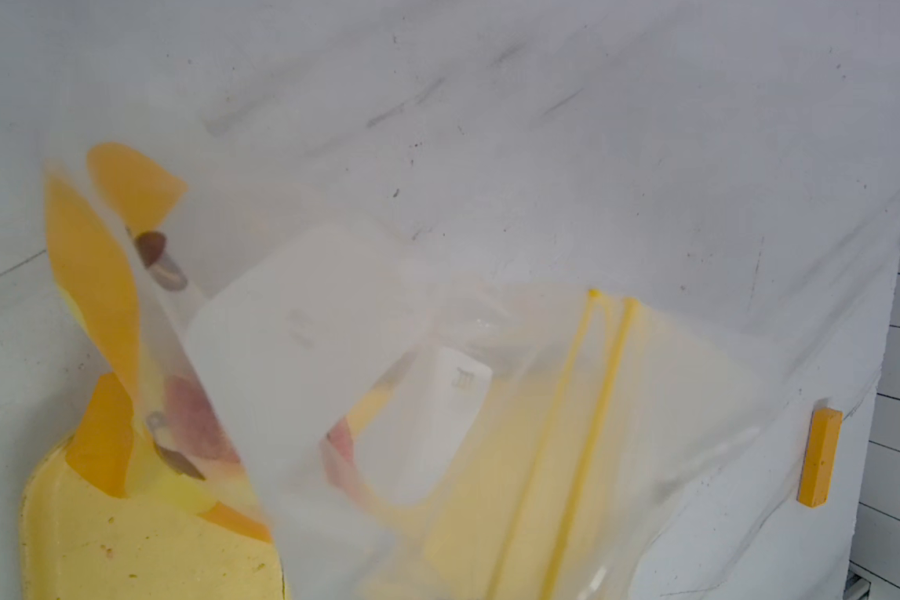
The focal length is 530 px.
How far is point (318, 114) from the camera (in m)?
0.223
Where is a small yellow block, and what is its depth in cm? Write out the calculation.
Pixel: (826, 416)
Opposite edges: (810, 507), (828, 409)
Size in the image = sqrt((828 - 810)^2 + (507 - 409)^2) = 100 px
Real size: about 9.4 cm
Depth = focal length * real size / size in the image = 530 * 9.4 / 100 = 49.8 cm
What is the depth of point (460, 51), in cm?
25.2
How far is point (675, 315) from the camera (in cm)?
38.0
